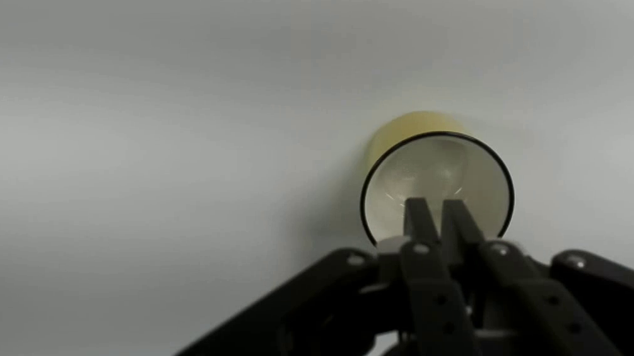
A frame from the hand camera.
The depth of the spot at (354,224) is 15.6 inches.
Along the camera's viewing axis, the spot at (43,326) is 18.2 inches out.
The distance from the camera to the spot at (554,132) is 13.8 inches.
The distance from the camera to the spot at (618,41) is 12.7 inches.
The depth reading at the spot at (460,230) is 5.6 inches.
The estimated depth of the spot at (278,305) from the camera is 4.1 inches.
